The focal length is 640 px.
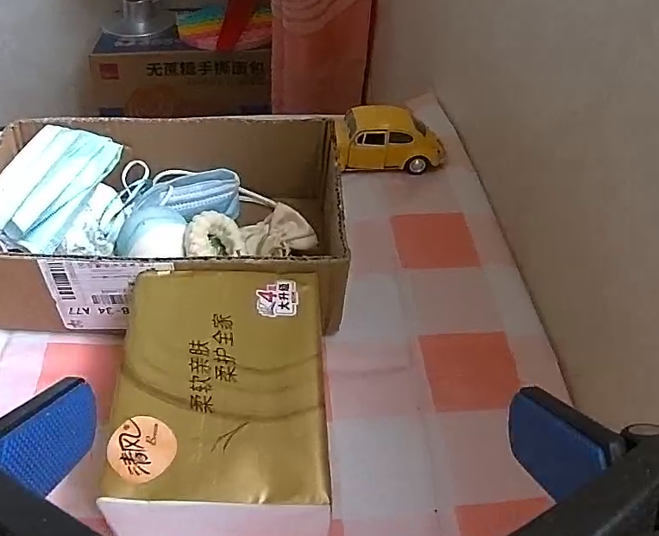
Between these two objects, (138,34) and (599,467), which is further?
(138,34)

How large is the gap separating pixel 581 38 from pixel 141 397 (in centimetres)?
30.1

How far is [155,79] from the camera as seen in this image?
1075 millimetres

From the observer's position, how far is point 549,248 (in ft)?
1.279

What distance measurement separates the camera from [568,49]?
1.140 ft

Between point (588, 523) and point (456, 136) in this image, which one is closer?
point (588, 523)

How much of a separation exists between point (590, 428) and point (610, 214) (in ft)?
0.799

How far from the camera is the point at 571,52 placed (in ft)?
1.131

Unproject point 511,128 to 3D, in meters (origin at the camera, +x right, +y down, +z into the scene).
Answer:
(0.131, -0.100, 0.443)

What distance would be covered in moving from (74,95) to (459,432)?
127.3cm

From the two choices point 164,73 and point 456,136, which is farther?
point 164,73

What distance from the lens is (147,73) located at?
1.067 meters

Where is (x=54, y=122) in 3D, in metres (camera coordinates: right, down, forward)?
(-0.189, -0.099, 0.407)

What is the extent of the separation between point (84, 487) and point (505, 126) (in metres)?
0.367

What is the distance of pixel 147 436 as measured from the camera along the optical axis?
25.5 centimetres

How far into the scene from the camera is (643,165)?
284mm

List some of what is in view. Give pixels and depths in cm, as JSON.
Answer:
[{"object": "cardboard box", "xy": [14, 290], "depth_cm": 33.3}, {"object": "pale blue face mask", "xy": [51, 186], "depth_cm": 34.2}, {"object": "yellow toy car", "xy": [387, 152], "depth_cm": 49.1}, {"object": "gold tissue pack", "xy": [232, 389], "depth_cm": 27.5}]

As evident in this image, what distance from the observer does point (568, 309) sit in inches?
14.32
